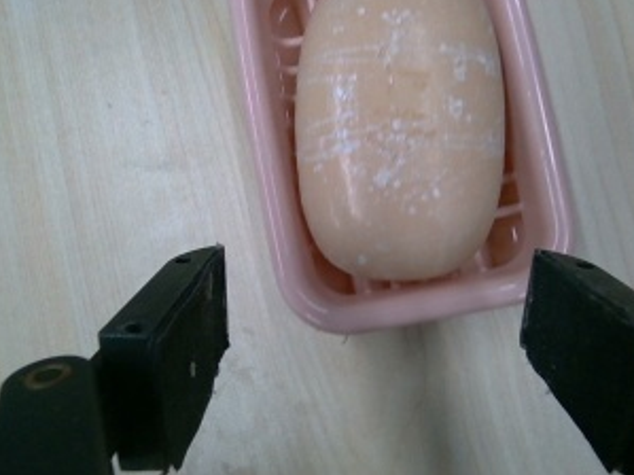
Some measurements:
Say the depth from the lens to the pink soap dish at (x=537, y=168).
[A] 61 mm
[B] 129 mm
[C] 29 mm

B

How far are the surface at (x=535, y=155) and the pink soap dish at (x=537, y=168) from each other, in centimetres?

0.4 cm

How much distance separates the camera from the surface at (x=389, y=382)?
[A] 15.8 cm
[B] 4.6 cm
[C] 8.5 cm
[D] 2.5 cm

A

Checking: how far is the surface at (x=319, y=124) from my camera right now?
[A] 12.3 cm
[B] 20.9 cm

A

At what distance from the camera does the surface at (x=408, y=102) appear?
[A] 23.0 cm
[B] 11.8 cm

B

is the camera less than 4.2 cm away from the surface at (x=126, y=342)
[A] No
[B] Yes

A

